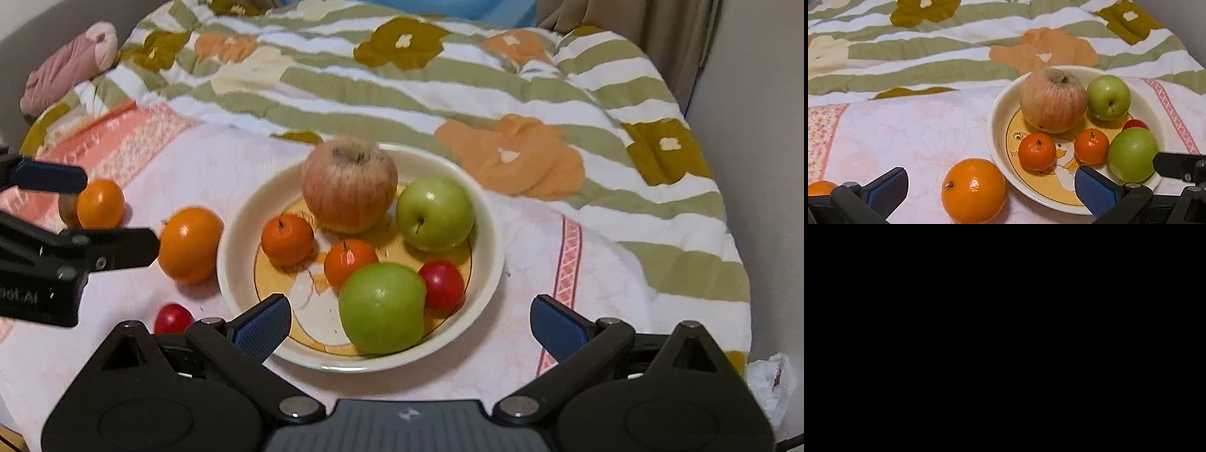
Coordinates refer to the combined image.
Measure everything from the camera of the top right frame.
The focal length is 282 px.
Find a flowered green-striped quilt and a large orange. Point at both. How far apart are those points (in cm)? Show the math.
Flowered green-striped quilt: pixel (921, 41), depth ≈ 78.8 cm
Large orange: pixel (974, 197), depth ≈ 22.2 cm
Gap in the image plane ≈ 32.6 cm
Depth gap = 78.8 - 22.2 = 56.6 cm
Distance = √(gap in the image plane² + depth gap²) = √(32.6² + 56.6²) = 65.3 cm
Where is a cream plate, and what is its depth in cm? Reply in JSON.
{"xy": [1000, 116], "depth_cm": 31.2}
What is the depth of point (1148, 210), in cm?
8.6
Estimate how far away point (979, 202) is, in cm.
22.1
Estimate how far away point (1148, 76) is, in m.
0.614
